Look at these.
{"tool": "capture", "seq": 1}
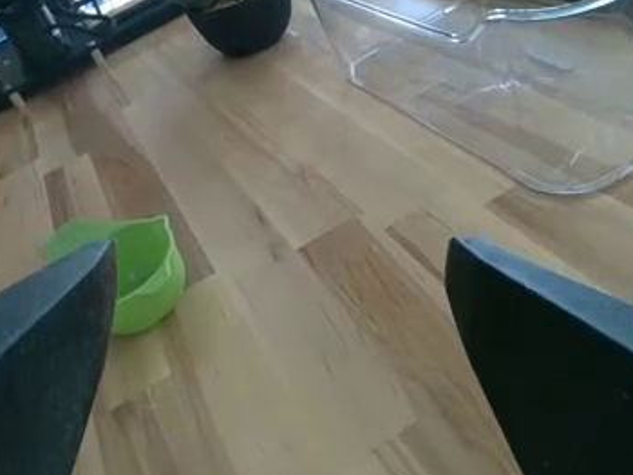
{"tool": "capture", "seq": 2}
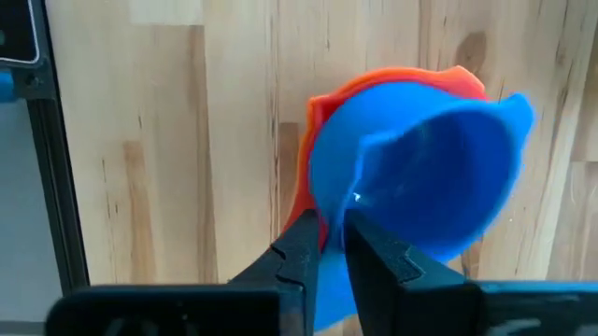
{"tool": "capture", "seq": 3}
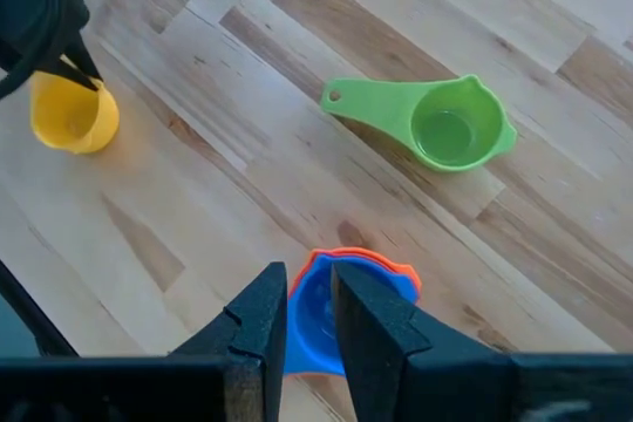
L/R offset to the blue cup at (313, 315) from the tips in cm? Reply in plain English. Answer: Just about 1.5 cm right.
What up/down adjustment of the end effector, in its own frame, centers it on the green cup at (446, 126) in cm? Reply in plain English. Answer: Target offset 1.3 cm up.
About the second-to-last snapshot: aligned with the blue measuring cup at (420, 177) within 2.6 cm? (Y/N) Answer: N.
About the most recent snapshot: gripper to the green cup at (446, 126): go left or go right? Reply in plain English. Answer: right
